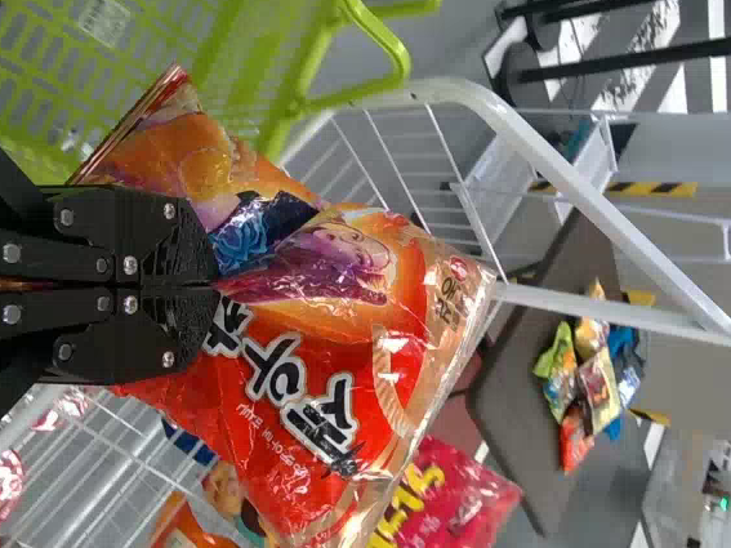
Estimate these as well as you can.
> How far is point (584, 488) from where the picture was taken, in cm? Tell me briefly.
Point (584, 488) is at a depth of 381.7 cm.
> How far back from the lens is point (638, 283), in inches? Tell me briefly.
Measured from the camera, point (638, 283) is 70.6 in away.
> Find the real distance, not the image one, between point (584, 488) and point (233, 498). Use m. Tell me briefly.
The real-world distance between point (584, 488) and point (233, 498) is approximately 4.129 m.
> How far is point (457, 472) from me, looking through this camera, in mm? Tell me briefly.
In this image, the depth of point (457, 472) is roughly 404 mm.
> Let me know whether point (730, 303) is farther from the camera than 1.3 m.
Yes
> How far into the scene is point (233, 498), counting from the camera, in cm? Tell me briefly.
Point (233, 498) sits 41.2 cm from the camera.
